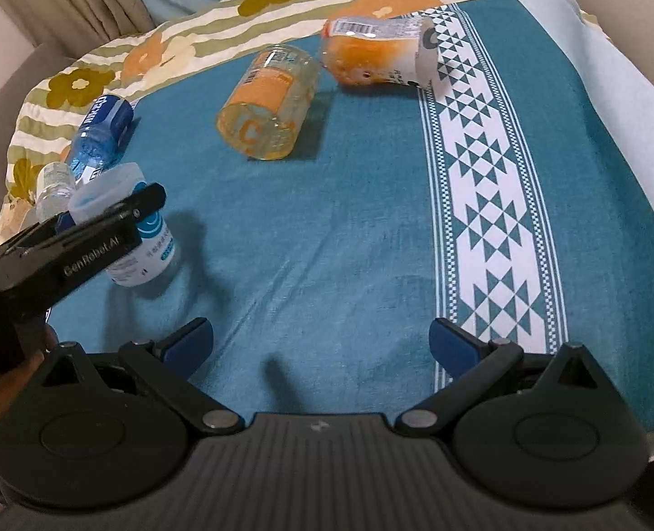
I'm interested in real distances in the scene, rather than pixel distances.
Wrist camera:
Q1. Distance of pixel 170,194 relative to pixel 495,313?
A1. 276 millimetres

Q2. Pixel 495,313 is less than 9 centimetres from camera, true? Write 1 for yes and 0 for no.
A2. 0

